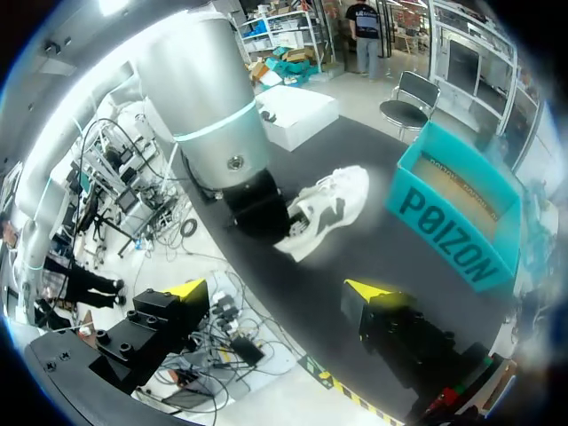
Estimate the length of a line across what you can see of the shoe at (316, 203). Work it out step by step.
Real size ~ 11.5 cm
Edges: (305, 188), (335, 228)
Size in pixels = sqrt((335 - 305)**2 + (228 - 188)**2) = 50 px
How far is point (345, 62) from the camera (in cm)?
257.0
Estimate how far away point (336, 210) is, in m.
0.388
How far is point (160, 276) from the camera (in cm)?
143.5
